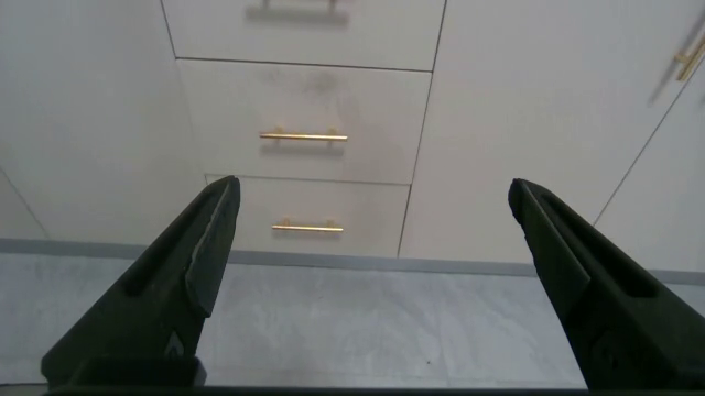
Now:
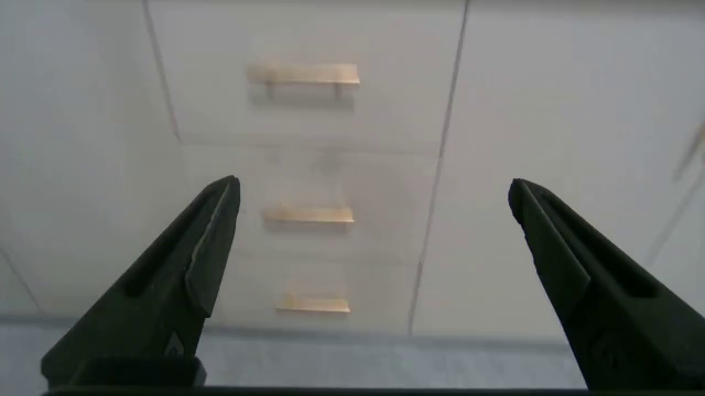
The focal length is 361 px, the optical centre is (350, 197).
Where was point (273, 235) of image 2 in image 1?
[271, 158]
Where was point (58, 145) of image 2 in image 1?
[56, 61]
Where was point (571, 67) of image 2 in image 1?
out of view
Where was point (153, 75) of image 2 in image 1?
out of view
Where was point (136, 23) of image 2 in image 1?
out of view
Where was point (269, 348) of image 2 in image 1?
[267, 271]
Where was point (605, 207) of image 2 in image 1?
[585, 130]
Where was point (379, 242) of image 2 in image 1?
[372, 165]
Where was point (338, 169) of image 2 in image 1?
[333, 89]
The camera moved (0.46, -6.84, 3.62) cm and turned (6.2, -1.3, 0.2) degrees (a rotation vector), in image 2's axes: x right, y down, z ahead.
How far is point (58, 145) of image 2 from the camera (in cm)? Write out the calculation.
Match in image 1: (56, 61)
Lens distortion: small
With the camera's turn undone = (56, 61) rotated by (-6.2, 1.3, -0.2) degrees = (78, 107)
Disparity in y = 107 - 145 = -38 px
Pixels from centre = 107 - 197 = -90 px
Depth = (focal length * move down - pixels from centre * move ahead) / disparity = (361 * (-6.84) - (-90) * 3.62) / (-38) = (-2469.24 - (-325.8)) / (-38) = -2143.44 / (-38) = 56.4 cm
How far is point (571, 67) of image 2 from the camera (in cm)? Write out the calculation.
Match in image 1: out of view, so can't triangulate
Depth by eye ~ 46.6 cm
